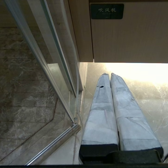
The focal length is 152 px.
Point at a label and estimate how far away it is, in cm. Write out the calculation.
Location: (106, 11)
Edges: (90, 11), (123, 11)
Size in the image = 123 - 90 = 33 px
Real size ~ 9.4 cm
Depth = focal length * real size / size in the image = 152 * 9.4 / 33 = 43.3 cm
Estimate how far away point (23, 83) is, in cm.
77.0
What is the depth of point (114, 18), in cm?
44.9
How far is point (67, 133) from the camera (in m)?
0.622
